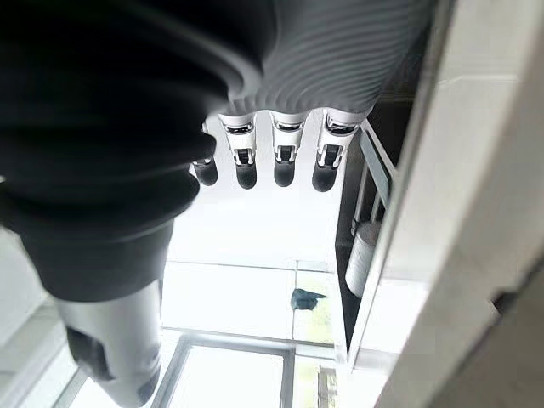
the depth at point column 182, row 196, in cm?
It's roughly 7 centimeters from the lens.

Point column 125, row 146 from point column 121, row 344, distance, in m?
The distance is about 0.05 meters.

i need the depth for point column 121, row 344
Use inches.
Maybe 3 inches.

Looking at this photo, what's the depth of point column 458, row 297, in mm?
Its depth is about 219 millimeters.

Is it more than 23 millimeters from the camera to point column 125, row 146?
yes

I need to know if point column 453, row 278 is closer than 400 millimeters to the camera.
yes

